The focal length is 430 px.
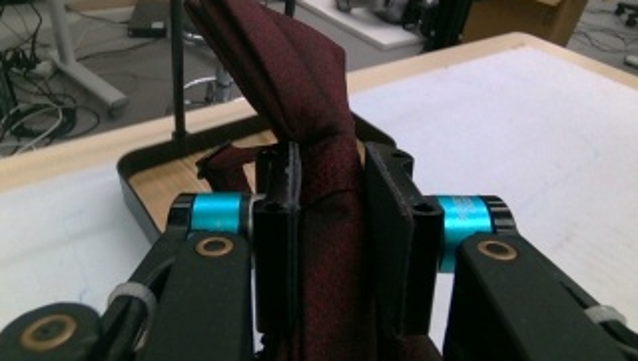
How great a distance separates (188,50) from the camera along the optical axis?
1958 mm

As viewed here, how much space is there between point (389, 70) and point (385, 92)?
4.17 inches

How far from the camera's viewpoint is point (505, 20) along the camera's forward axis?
77.58 inches

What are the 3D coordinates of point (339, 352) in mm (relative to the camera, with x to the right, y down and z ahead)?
(4, 34, 87)

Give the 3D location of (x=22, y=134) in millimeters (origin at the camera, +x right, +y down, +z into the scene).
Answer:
(-965, -148, 1333)

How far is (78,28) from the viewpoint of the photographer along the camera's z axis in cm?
202.5

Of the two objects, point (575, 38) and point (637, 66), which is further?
point (575, 38)

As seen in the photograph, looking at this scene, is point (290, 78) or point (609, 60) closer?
point (290, 78)

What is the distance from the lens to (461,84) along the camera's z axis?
52.3cm

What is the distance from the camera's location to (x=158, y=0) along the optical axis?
233.5 centimetres

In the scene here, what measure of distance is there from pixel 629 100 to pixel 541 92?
4.41 inches

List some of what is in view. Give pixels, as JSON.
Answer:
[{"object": "bow tie", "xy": [306, 100]}]

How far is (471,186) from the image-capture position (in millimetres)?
373

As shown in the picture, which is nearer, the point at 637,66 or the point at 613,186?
the point at 613,186

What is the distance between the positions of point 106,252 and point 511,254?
0.26 metres

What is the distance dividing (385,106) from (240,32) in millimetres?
351

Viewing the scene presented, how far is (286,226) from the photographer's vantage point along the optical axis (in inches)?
3.15

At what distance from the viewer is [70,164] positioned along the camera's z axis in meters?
0.34
